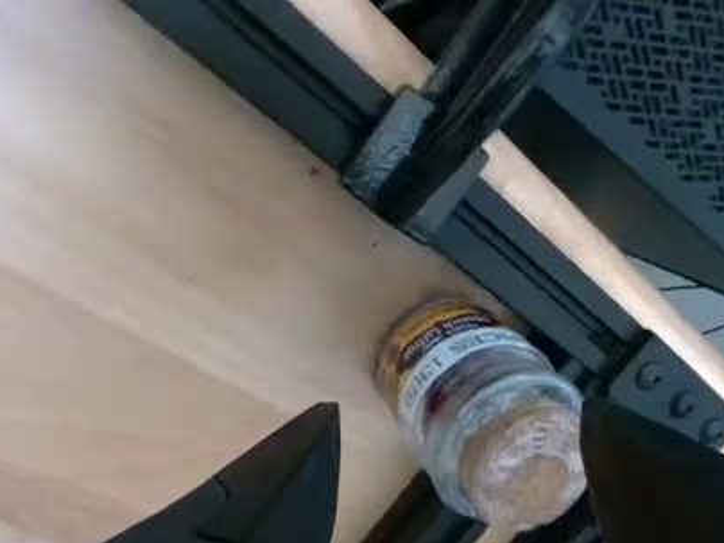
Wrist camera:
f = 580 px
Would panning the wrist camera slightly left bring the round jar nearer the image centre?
No

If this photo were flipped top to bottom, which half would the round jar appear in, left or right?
Right

